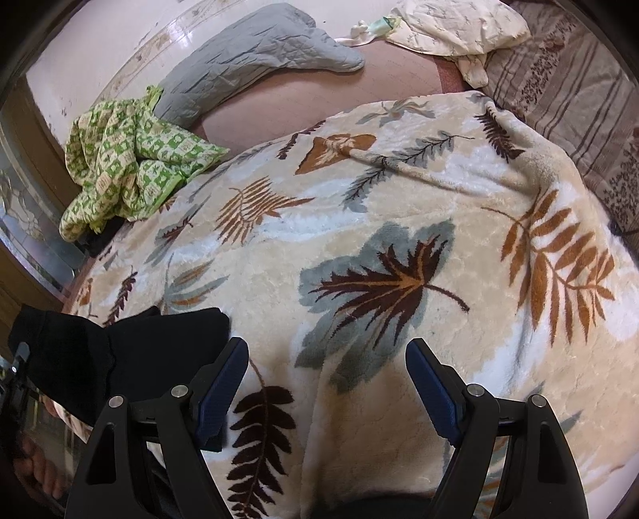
further back: the spot at pixel [278, 323] or the spot at pixel [396, 343] = spot at pixel [278, 323]
the spot at pixel [251, 302] vs the spot at pixel [306, 96] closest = spot at pixel [251, 302]
distance from camera to the spot at pixel [362, 88] (inches) = 17.6
range to the spot at pixel [247, 436] (inches) = 6.0
